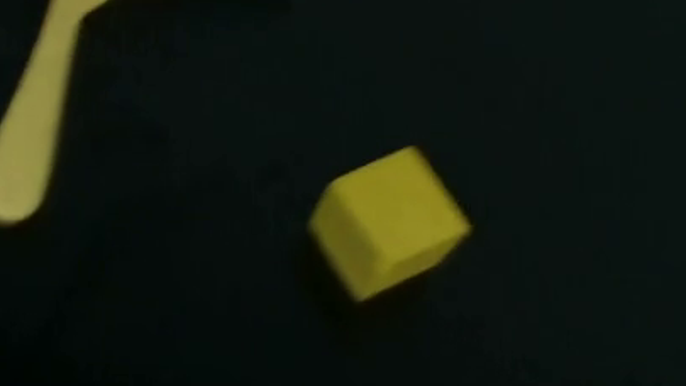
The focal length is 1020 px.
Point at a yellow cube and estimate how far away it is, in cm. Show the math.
Position in the image: (385, 224)
Endpoints: (327, 258), (442, 187)
Span in the image = √((442 - 327)² + (258 - 187)²) = 135 px
True span ≈ 4.9 cm
Depth = focal length · true span / span in the image = 1020 · 4.9 / 135 = 37.0 cm
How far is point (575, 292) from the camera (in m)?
0.387
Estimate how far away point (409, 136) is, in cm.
40.7
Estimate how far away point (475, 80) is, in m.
0.426
